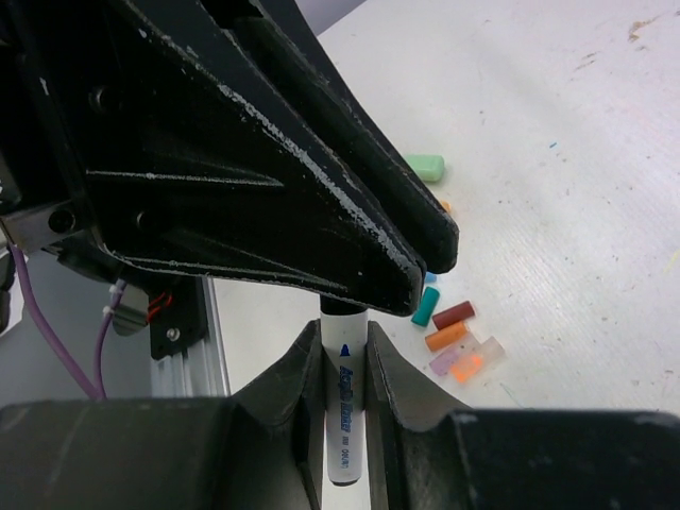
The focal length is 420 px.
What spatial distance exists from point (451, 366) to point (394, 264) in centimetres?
23.8

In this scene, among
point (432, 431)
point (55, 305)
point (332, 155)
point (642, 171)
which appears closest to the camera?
point (432, 431)

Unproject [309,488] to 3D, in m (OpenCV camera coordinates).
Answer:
(-0.007, 0.041, 0.075)

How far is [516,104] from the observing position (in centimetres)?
37.3

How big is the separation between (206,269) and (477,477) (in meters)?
0.08

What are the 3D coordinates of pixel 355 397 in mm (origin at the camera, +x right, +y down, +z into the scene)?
(2, 40, 122)

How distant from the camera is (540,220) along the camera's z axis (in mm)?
318

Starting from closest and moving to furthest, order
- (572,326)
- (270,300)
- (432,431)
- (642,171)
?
(432,431), (572,326), (642,171), (270,300)

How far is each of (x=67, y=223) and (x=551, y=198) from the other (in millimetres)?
318

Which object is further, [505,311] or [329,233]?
[505,311]

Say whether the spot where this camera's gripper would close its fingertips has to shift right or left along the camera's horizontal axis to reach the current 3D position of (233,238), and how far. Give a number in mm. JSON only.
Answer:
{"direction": "left", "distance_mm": 26}

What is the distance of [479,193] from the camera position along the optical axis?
1.155 feet

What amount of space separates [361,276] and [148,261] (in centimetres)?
5.7

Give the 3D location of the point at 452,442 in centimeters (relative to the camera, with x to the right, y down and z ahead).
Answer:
(0.9, 1.5, 3.4)

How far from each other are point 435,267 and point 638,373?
0.23 m

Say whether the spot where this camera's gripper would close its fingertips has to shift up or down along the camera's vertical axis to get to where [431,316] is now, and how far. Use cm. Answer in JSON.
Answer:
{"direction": "down", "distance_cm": 2.4}

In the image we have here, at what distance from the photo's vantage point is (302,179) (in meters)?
0.08

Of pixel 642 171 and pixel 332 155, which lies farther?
pixel 642 171

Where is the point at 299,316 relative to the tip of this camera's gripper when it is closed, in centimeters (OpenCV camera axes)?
(-4.4, 3.2, 23.4)

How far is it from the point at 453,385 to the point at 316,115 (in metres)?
0.25

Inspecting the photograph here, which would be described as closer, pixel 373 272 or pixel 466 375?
pixel 373 272

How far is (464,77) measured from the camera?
1.362 ft

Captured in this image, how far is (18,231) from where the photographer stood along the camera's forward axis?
0.10 m

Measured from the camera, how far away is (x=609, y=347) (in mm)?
263

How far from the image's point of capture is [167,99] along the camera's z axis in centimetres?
8.5

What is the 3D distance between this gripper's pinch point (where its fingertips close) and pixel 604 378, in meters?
0.20

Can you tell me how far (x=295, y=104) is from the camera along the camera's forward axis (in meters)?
0.09
